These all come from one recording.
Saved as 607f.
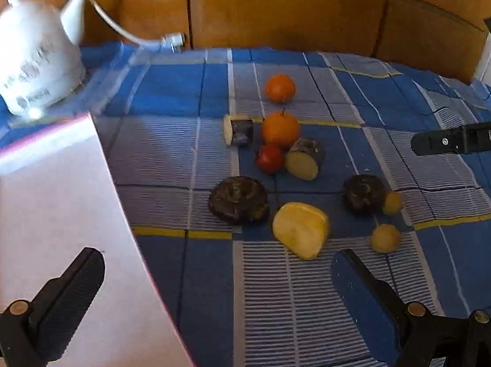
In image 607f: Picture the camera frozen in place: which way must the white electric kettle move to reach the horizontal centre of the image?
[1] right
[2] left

[1]

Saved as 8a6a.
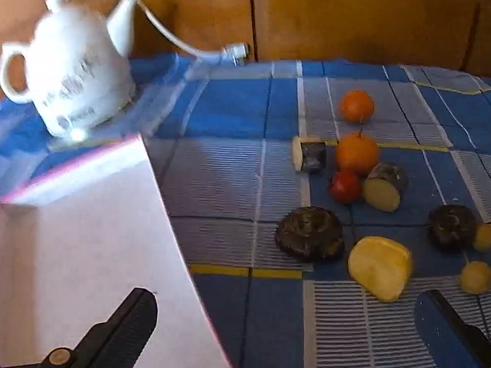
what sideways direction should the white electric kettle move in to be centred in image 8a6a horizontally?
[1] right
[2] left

[1]

